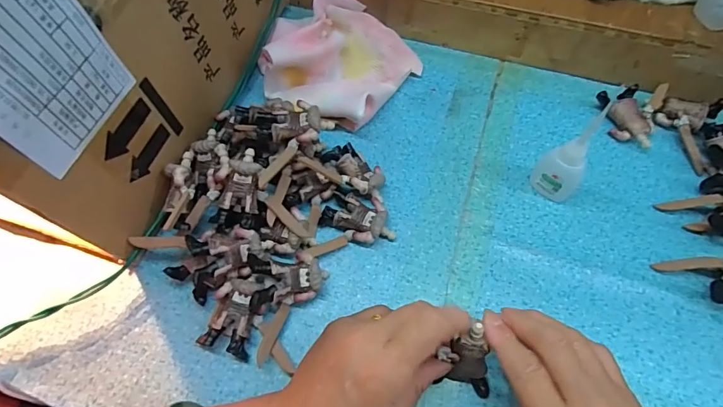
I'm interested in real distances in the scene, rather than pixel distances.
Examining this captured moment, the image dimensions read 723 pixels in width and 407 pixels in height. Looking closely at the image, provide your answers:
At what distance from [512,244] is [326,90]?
8.55 inches

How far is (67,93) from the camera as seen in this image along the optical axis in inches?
9.36

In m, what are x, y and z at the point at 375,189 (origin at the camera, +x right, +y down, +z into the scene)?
(0.012, -0.012, 0.351)

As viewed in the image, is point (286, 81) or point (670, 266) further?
point (286, 81)

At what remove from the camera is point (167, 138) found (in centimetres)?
33.2

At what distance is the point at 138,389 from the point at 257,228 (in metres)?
0.14

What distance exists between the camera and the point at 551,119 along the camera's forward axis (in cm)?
39.7

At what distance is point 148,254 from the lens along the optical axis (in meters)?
0.35

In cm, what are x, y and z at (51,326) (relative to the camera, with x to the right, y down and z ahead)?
(-23.1, 9.1, 32.5)

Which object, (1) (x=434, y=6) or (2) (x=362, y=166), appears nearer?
(2) (x=362, y=166)

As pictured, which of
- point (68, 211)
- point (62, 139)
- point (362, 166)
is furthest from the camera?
point (362, 166)

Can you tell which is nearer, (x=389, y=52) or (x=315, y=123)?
(x=315, y=123)

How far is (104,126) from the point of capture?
26.9cm

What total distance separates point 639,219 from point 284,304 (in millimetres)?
294

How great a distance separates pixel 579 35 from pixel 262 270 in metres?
0.35

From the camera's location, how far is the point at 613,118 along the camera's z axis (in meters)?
0.38

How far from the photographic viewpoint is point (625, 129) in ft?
1.24

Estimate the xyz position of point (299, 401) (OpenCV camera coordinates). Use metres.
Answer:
(-0.035, 0.113, 0.251)

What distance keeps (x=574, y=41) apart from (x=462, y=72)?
0.350 ft

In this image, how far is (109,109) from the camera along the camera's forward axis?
269 mm

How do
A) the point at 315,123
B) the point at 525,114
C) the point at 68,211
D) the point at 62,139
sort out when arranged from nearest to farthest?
the point at 62,139
the point at 68,211
the point at 315,123
the point at 525,114

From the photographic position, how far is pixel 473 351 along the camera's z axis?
269 millimetres
